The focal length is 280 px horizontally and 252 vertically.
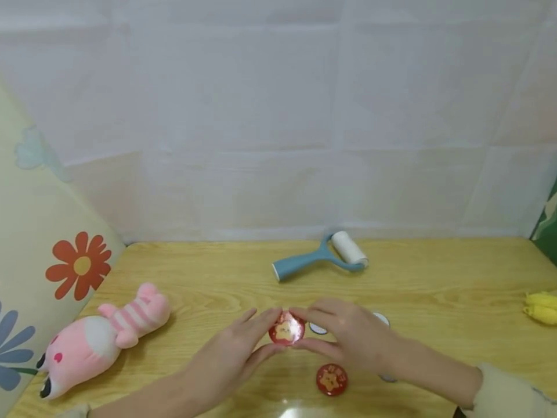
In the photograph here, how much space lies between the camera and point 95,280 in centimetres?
62.6

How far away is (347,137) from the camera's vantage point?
21.75 inches

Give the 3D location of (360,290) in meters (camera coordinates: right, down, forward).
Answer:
(0.173, 0.189, 0.583)

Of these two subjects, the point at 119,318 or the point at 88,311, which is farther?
the point at 88,311

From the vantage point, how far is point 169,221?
686 mm

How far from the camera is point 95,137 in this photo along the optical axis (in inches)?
21.48

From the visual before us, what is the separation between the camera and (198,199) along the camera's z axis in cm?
64.8

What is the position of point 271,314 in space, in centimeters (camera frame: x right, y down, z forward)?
(-0.9, 15.8, 38.5)

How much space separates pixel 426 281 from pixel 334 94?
463 millimetres

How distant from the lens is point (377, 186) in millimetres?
608

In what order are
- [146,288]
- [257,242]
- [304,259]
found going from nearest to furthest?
[146,288], [304,259], [257,242]

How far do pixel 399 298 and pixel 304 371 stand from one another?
244 millimetres

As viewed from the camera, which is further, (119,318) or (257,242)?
(257,242)

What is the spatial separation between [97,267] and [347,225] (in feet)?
1.829

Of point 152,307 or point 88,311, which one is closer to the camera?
point 152,307

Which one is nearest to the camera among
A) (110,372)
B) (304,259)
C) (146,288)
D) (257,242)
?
(110,372)

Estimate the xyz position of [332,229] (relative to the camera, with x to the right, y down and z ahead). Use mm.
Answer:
(134, 57, 688)

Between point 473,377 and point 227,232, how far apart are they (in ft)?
1.808

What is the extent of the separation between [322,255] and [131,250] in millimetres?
459

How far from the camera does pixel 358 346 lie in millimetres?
319

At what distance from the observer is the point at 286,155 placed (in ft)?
1.897

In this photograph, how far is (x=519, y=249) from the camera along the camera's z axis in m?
0.620

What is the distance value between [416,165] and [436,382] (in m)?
0.440
